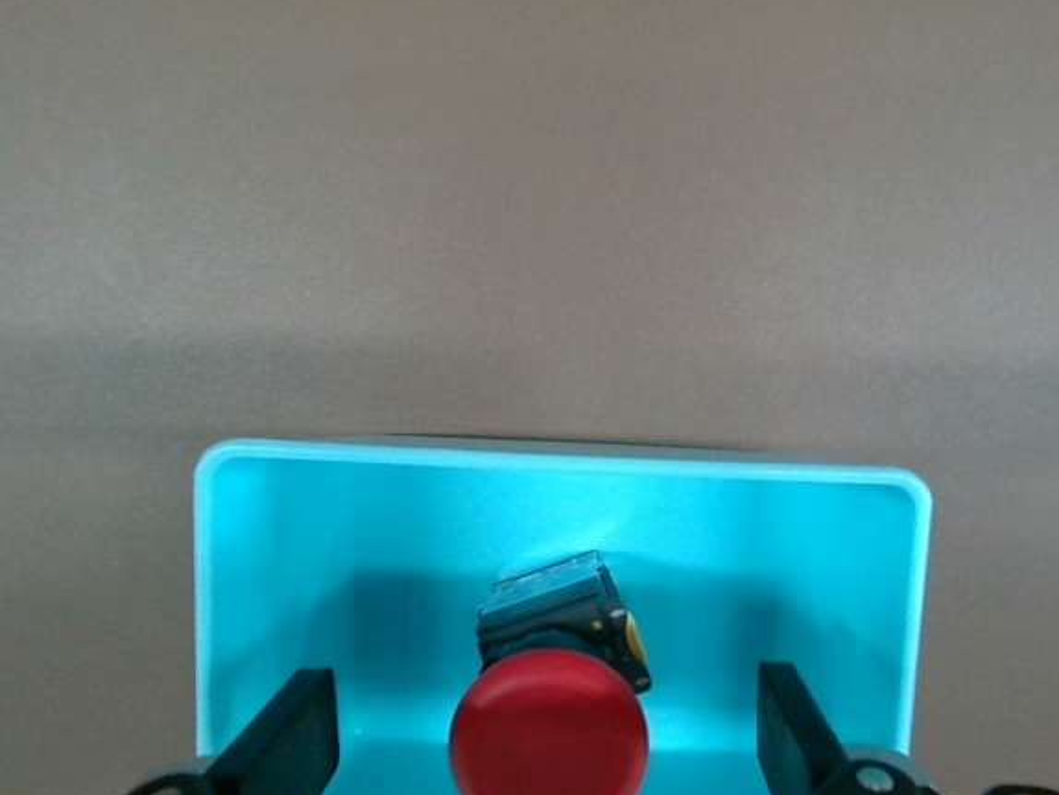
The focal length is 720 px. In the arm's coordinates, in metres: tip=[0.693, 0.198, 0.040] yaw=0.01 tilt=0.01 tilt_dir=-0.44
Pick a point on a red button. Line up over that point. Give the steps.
Red button: at (548, 744)
Spot straight below the gripper: (551, 682)
Error right in the picture ≈ 0.001 m
Error up in the picture ≈ 0.002 m
Picture right, in the arm's axes = (cos(yaw), sin(yaw)) = (cos(0.01), sin(0.01)) = (1.000, 0.010)
Picture up, in the arm's axes = (-sin(yaw), cos(yaw)) = (-0.010, 1.000)
Move = error right * picture right + error up * picture up = 0.001 * (1.000, 0.010) + 0.002 * (-0.010, 1.000) = (0.001, 0.002) m
Target = tip + move = (0.693, 0.198) + (0.001, 0.002) = (0.694, 0.200) m
Distance to move = sqrt(0.001^2 + 0.002^2) = 0.002 m
Lined up already (within 0.02 m)? 0.002 < 0.02, so yes
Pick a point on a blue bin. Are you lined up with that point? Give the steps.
Blue bin: at (552, 497)
Spot straight below the gripper: (551, 682)
Error right in the picture ≈ -0.002 m
Error up in the picture ≈ 0.033 m
Picture right, in the arm's axes = (cos(yaw), sin(yaw)) = (cos(0.01), sin(0.01)) = (1.000, 0.010)
Picture up, in the arm's axes = (-sin(yaw), cos(yaw)) = (-0.010, 1.000)
Move = error right * picture right + error up * picture up = -0.002 * (1.000, 0.010) + 0.033 * (-0.010, 1.000) = (-0.002, 0.033) m
Target = tip + move = (0.693, 0.198) + (-0.002, 0.033) = (0.691, 0.231) m
Distance to move = sqrt((-0.002)^2 + 0.033^2) = 0.033 m
Lined up (within 0.02 m)? 0.033 >= 0.02, so no
